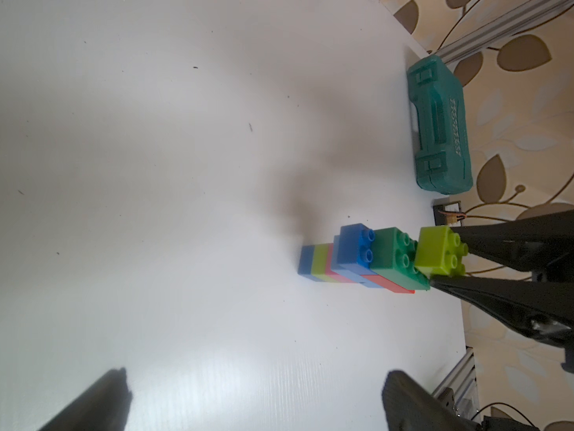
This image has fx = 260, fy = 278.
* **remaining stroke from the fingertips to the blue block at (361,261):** 12.1 cm
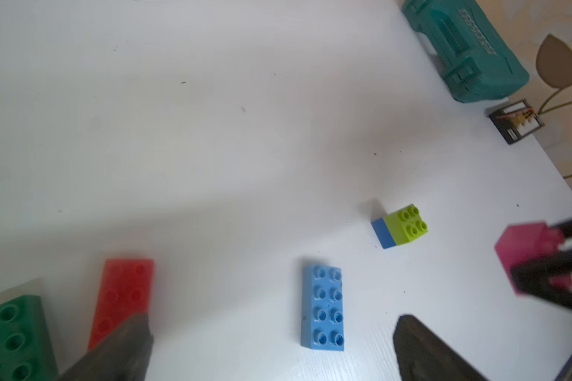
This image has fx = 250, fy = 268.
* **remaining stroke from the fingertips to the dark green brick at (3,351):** 2.6 cm
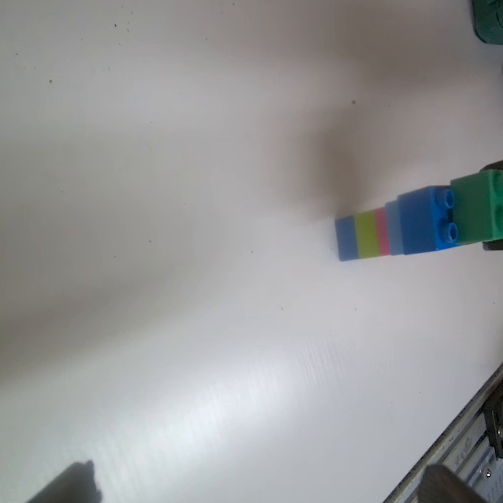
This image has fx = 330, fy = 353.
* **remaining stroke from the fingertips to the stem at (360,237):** 17.3 cm
